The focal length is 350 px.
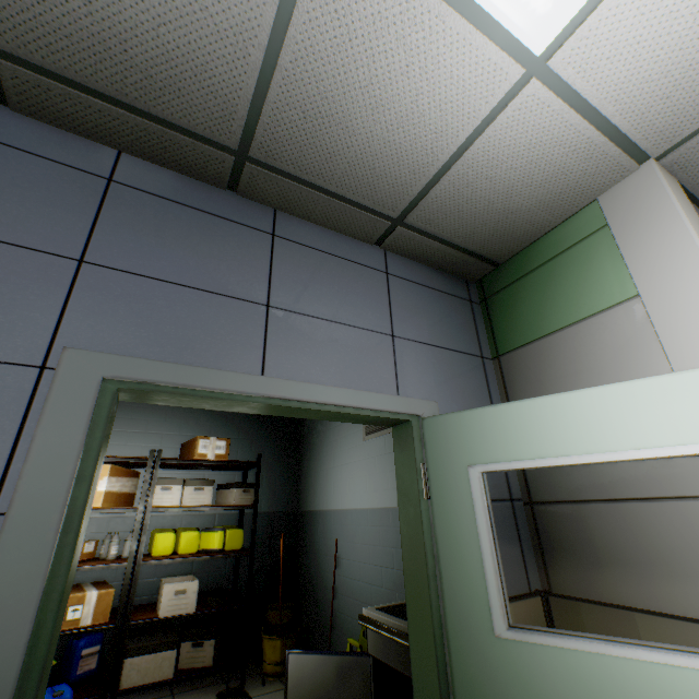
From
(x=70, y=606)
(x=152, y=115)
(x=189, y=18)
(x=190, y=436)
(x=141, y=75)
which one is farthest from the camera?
(x=190, y=436)

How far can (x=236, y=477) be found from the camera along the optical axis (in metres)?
4.93

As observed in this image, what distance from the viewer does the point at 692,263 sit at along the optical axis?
5.51ft

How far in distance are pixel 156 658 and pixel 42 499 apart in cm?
334

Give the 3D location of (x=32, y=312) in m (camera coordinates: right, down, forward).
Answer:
(-1.21, -0.14, 1.34)

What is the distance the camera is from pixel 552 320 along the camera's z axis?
2283mm

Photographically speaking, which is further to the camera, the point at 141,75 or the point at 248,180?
the point at 248,180

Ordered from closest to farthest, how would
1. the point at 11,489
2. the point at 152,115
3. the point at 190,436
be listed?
1. the point at 11,489
2. the point at 152,115
3. the point at 190,436

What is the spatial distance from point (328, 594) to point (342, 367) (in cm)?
340

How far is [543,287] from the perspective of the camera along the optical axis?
2.38m

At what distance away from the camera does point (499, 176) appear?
198cm

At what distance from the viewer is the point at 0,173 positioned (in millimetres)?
1468

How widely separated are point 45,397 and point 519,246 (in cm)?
280

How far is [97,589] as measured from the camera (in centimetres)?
339

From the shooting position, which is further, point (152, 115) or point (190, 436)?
point (190, 436)

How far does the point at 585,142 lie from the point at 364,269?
135 cm

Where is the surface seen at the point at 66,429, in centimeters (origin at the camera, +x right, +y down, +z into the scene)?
(-100, 28, 124)

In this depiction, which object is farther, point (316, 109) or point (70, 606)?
point (70, 606)

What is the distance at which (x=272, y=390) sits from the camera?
65.7 inches

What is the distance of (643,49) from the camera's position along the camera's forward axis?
56.9 inches

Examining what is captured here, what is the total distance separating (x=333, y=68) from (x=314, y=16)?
18cm

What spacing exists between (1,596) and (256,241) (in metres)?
1.71

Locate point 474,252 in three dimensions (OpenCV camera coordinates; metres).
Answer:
(0.93, -0.72, 2.59)
